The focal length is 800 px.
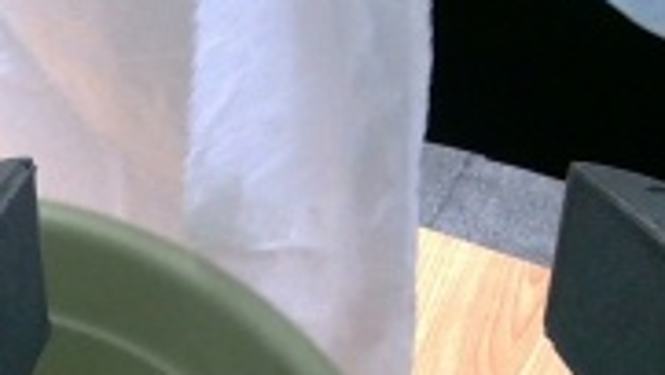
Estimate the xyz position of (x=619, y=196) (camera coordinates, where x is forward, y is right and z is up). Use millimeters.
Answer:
(102, 35, -1)

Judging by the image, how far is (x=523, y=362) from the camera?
0.428m

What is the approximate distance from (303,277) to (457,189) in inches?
57.62

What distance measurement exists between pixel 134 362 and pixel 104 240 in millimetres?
32

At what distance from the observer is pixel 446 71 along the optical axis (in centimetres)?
133.4

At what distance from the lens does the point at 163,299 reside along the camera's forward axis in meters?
0.177

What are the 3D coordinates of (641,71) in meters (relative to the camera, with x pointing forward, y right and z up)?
(1.220, 0.443, 0.166)

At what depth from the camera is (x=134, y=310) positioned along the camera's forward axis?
0.183 metres

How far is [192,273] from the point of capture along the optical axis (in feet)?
0.561

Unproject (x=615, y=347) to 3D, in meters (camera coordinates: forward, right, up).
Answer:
(0.101, 0.034, -0.020)

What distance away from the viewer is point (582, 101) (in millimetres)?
1278

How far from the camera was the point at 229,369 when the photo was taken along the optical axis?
17.1 centimetres

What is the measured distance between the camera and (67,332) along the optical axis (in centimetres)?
19.2

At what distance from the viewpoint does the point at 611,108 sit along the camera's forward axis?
4.164ft
